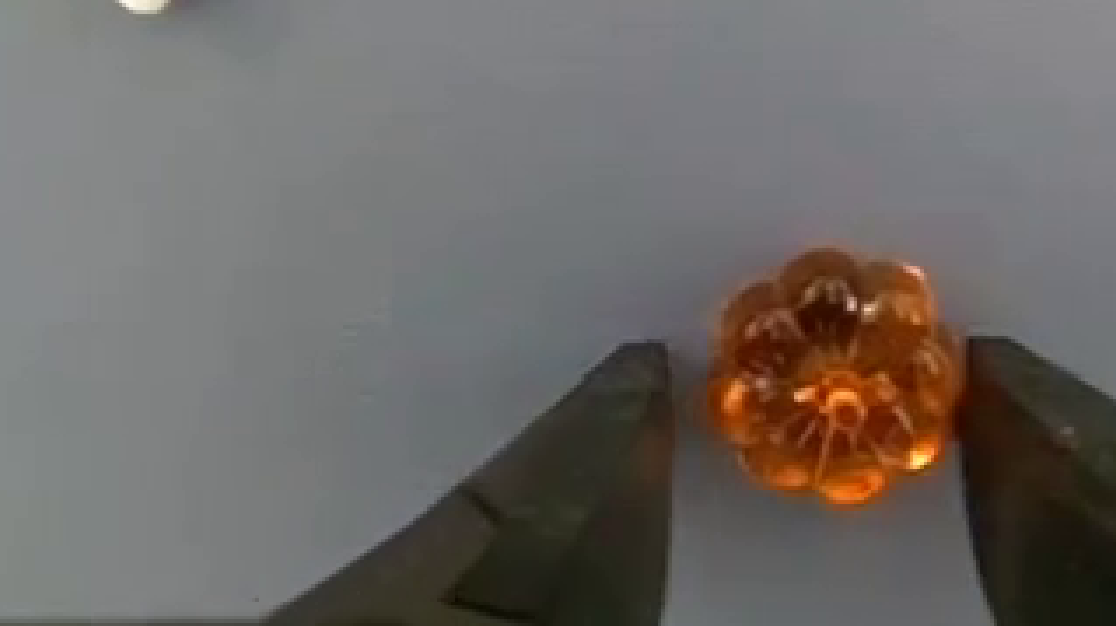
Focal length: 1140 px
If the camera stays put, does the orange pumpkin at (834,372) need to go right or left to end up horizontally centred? Left.
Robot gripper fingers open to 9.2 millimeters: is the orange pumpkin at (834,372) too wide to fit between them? Yes.
